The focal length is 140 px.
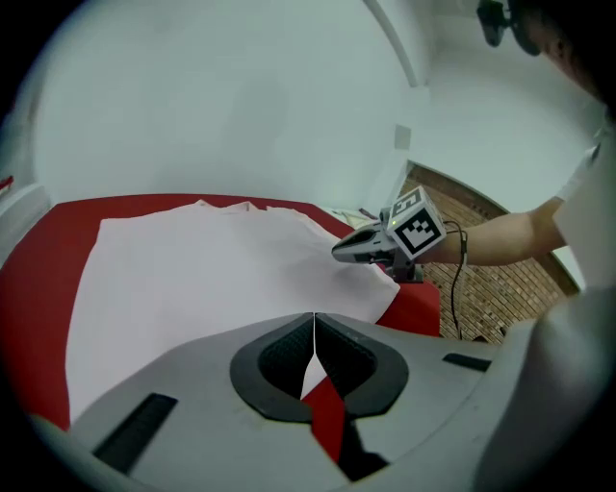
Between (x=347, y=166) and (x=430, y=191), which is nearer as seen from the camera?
(x=347, y=166)

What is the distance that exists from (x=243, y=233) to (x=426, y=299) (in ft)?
1.79

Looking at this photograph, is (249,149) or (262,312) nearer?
(262,312)

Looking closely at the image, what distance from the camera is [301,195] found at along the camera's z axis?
2.580ft

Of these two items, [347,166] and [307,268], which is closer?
[307,268]

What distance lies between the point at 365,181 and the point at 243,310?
1253 mm

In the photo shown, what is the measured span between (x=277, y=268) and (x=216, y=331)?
0.478 ft

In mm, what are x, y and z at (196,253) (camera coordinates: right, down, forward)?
(-192, 16, 208)

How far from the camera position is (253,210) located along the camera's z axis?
429mm

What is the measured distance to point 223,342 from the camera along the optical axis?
0.06m

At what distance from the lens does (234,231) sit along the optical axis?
0.31 meters

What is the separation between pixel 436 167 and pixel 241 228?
1.53 m

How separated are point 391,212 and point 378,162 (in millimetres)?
1185

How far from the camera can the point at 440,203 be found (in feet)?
3.52

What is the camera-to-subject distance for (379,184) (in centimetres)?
125.3

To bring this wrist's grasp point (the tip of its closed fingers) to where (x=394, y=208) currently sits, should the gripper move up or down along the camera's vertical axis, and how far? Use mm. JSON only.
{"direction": "up", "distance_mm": 113}

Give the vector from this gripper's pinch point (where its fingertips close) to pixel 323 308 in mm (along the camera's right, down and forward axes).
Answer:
(12, 52, 112)

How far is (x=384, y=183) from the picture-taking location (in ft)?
4.03

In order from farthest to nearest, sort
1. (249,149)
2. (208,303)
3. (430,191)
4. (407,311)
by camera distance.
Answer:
(430,191) → (249,149) → (407,311) → (208,303)

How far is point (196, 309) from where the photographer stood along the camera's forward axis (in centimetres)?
14.3

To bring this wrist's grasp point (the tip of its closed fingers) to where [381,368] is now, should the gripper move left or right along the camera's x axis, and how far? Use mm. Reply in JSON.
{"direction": "right", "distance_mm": 21}

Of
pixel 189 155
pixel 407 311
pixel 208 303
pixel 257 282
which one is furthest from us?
pixel 189 155

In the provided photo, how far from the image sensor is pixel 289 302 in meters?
0.21

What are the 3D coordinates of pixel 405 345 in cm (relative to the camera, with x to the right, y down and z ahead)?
(4.8, 5.2, 5.7)

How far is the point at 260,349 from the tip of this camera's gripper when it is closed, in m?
0.06

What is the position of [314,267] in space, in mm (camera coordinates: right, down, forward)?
(6, 51, 305)

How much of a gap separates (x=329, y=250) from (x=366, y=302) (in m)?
0.17
